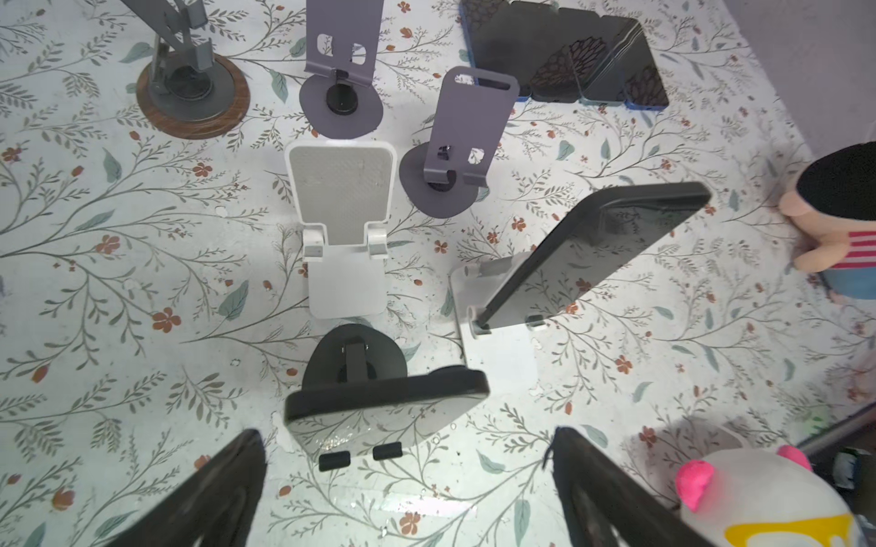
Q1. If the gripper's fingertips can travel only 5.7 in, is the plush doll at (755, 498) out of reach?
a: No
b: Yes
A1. b

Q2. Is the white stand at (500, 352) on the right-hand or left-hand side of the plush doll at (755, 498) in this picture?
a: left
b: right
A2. a

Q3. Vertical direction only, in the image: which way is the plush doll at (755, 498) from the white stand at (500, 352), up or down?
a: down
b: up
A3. a

